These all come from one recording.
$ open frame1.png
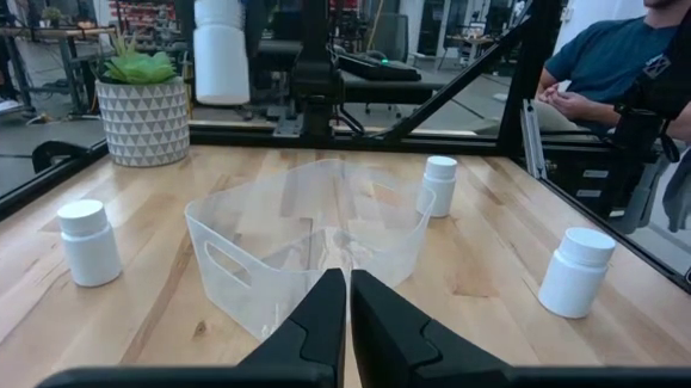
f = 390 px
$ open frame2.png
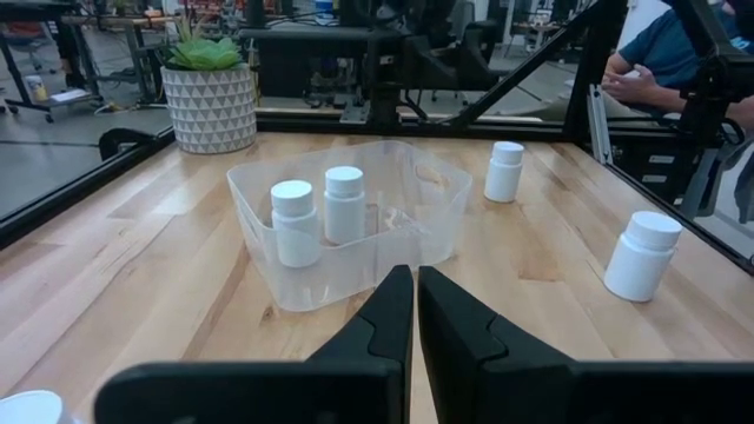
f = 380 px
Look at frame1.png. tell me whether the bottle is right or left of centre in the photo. left
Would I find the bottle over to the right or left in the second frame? right
